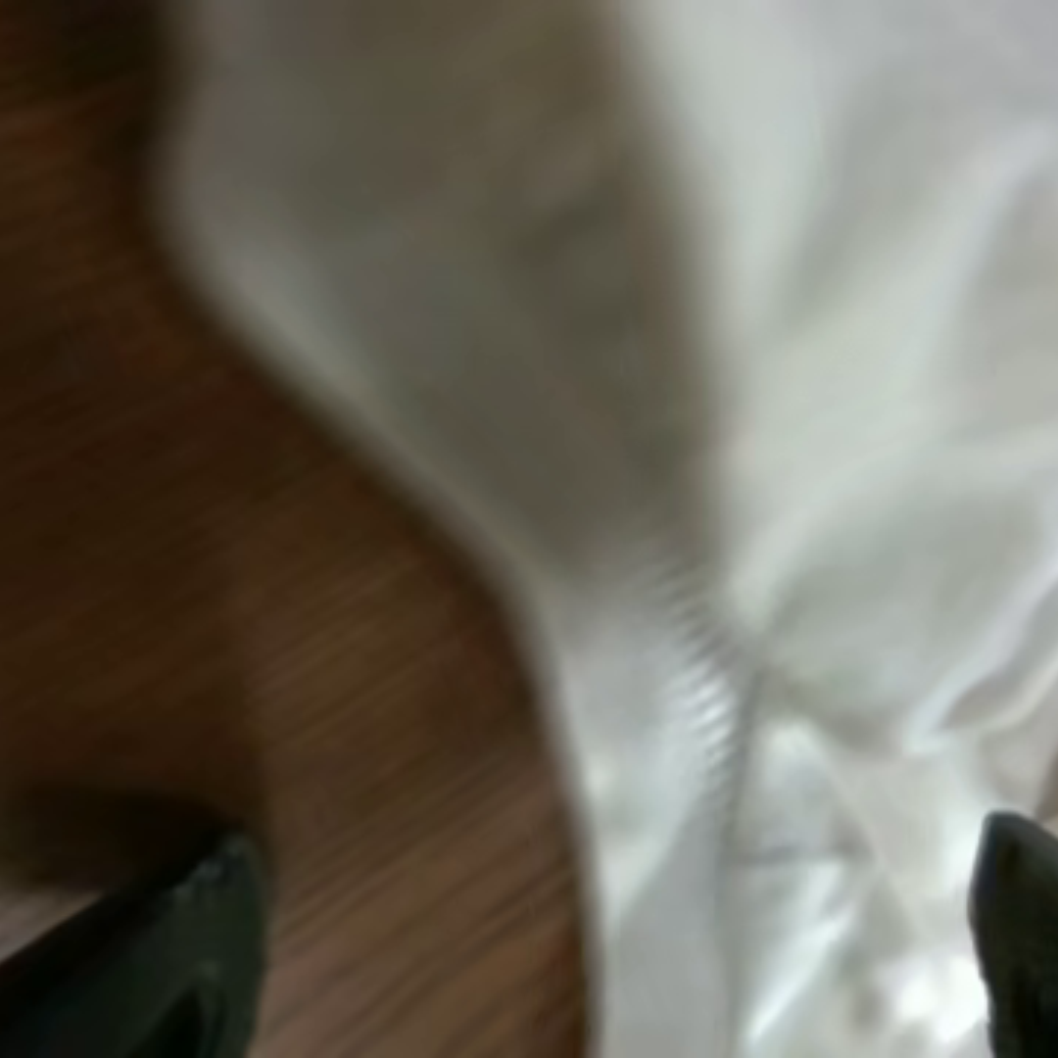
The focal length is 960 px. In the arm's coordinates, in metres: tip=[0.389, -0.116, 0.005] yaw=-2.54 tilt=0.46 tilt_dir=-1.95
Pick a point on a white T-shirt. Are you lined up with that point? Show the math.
White T-shirt: pixel (856, 530)
Going straight down, the gripper lands at: (564, 798)
Offset right in the image ≈ 0.039 m
Offset up in the image ≈ 0.029 m
Image right, in the arm's axes = (cos(yaw), sin(yaw)) = (cos(-2.54), sin(-2.54)) = (-0.824, -0.566)
Image up, in the arm's axes = (-sin(yaw), cos(yaw)) = (0.566, -0.824)
Move = offset right × image right + offset up × image up = 0.039 × (-0.824, -0.566) + 0.029 × (0.566, -0.824) = (-0.016, -0.046) m
Goal = tip + move = (0.389, -0.116) + (-0.016, -0.046) = (0.373, -0.162) m
Length of the move = √((-0.016)² + (-0.046)²) = 0.049 m
Lined up (within 0.02 m)? 0.049 ≥ 0.02, so no
